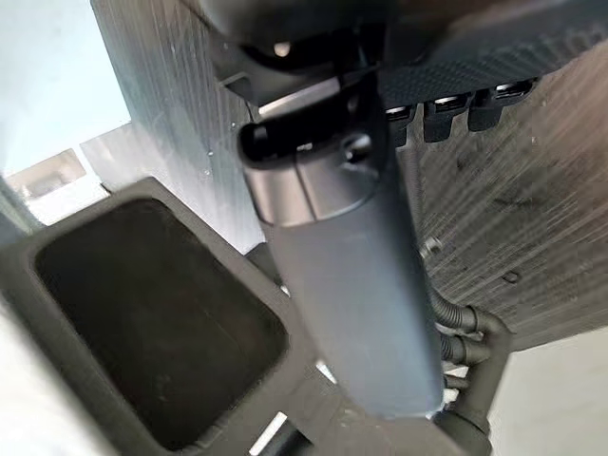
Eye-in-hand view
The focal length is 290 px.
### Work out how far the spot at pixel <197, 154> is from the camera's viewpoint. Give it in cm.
I'd say 114.3 cm.

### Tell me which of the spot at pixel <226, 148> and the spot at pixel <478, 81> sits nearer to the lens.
That's the spot at pixel <478, 81>.

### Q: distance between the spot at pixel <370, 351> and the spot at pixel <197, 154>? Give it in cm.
It comes to 122.5 cm.

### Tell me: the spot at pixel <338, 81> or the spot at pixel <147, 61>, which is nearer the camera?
The spot at pixel <338, 81> is nearer the lens.

